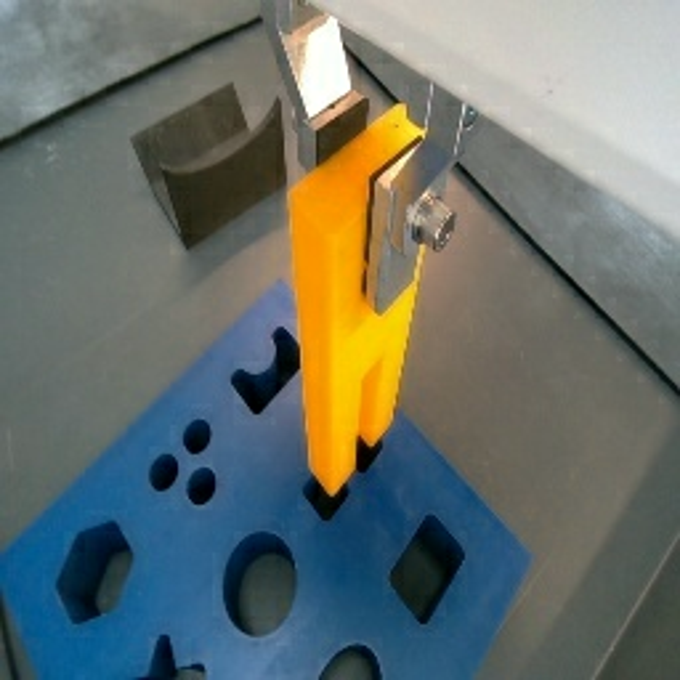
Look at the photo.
### whats closer to the camera the bar at x=341, y=320 or the board at x=229, y=511
the bar

### Work out how far pixel x=362, y=617 is from the camera's viewpoint.
around 23.4 centimetres

### What depth would a depth sensor at the camera report for pixel x=176, y=572?
around 24.2 centimetres

